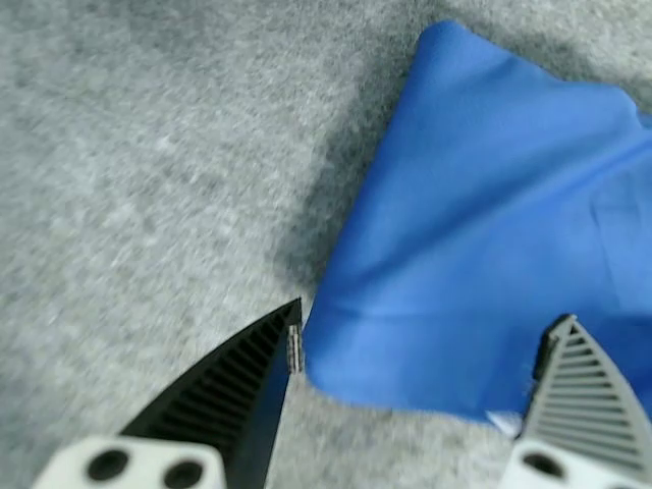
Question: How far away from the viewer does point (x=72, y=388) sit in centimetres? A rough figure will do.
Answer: 21

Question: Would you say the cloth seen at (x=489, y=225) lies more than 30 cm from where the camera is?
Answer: no

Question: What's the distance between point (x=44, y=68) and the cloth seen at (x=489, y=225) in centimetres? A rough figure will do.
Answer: 17

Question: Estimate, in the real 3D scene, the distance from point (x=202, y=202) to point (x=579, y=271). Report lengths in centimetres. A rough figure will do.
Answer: 14

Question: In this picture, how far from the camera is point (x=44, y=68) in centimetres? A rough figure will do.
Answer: 17

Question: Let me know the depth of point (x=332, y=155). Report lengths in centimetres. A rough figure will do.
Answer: 18

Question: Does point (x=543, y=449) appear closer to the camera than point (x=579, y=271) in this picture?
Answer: yes

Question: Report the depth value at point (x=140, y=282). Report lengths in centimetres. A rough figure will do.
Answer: 20

